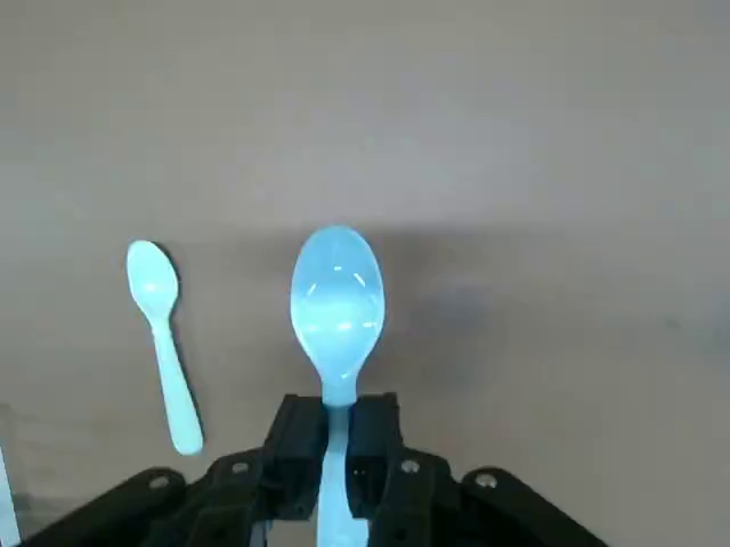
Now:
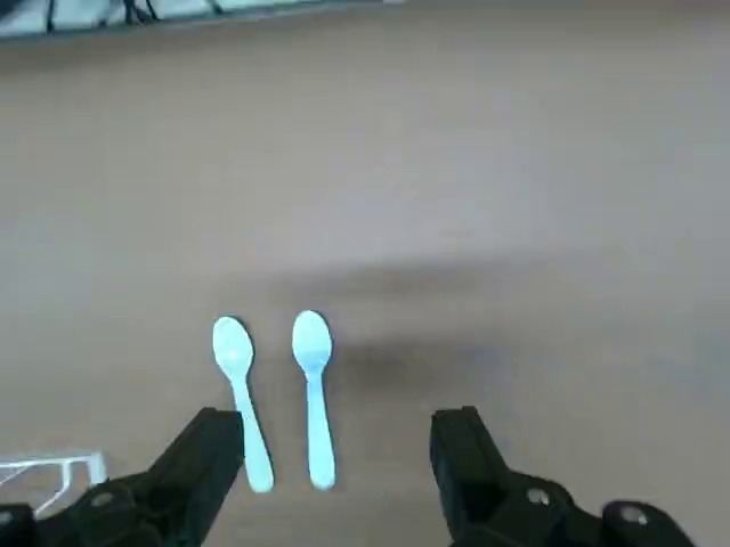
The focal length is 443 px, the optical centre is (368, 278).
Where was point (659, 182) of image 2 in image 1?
[706, 91]
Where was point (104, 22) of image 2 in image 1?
out of view
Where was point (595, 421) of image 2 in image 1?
[594, 386]
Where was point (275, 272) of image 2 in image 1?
[208, 184]
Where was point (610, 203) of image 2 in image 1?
[640, 116]
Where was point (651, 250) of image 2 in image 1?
[685, 179]
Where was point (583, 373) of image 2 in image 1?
[585, 328]
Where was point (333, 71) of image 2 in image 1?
out of view
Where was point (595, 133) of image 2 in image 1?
[632, 20]
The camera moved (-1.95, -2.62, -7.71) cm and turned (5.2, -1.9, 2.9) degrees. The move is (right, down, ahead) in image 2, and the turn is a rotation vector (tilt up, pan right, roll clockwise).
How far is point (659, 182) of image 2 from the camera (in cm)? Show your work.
Same point in image 1: (706, 91)
Lens distortion: small
Corrected for the turn = (706, 91) rotated by (-5.2, 1.9, -2.9) degrees = (708, 116)
Parallax in y = 116 - 182 = -66 px
Pixels from centre = 116 - 278 = -162 px
Depth = (focal length * move down - pixels from centre * move ahead) / parallax = (443 * (-2.62) - (-162) * (-7.71)) / (-66) = (-1160.66 - 1249.02) / (-66) = -2409.68 / (-66) = 36.5 cm
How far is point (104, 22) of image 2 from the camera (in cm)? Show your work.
Same point in image 1: out of view, so can't triangulate
Estimated depth ≈ 37.0 cm
